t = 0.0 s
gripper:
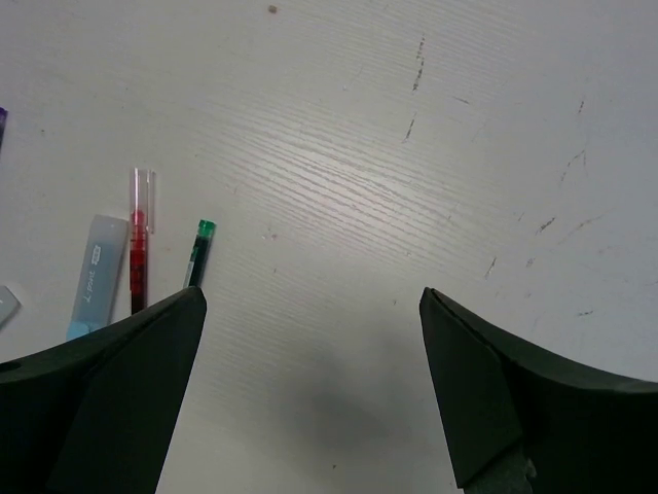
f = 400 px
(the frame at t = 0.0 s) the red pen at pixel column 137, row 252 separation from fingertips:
18 centimetres
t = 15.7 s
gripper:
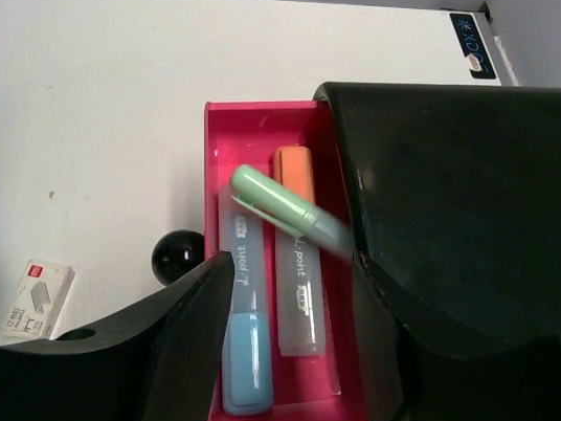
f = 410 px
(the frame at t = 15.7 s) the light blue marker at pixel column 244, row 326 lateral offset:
2 centimetres to the left
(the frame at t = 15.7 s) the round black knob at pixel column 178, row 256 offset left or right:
5 centimetres to the left
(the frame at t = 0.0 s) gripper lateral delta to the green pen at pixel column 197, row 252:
8 centimetres to the left
